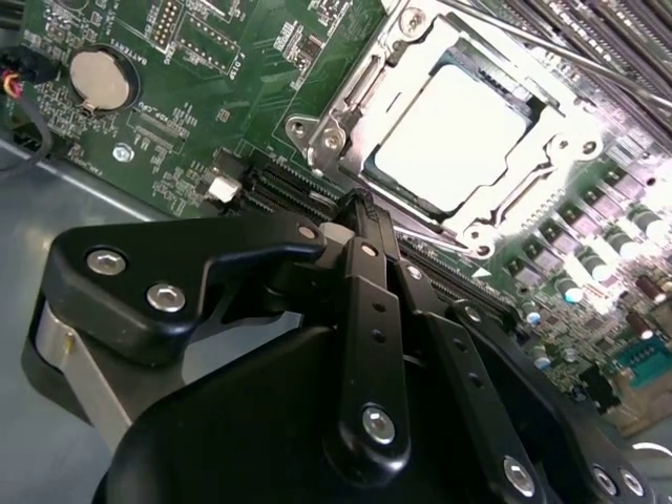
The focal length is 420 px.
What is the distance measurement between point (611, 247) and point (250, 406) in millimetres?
174

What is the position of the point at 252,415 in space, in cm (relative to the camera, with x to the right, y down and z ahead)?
(-1.3, 2.6, 6.5)

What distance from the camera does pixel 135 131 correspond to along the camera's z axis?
158 mm

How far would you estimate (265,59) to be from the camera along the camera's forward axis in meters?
0.14

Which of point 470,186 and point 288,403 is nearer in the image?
point 288,403

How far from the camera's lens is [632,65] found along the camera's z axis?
0.14m

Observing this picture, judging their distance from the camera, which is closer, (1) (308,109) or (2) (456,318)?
(2) (456,318)

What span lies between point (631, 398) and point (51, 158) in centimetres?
28.5

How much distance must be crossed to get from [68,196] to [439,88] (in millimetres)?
143

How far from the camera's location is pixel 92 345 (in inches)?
2.80

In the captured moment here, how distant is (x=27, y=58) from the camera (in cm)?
13.7

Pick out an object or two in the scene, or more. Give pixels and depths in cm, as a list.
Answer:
- cpu [453, 137]: 14.8 cm
- green motherboard [210, 62]: 14.4 cm

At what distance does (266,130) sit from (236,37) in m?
0.03

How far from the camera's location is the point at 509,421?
3.09 inches

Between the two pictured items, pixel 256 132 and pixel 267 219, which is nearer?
pixel 267 219

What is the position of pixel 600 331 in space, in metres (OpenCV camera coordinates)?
(0.132, 0.041, 0.205)

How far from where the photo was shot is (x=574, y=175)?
0.16m

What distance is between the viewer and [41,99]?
0.15 meters
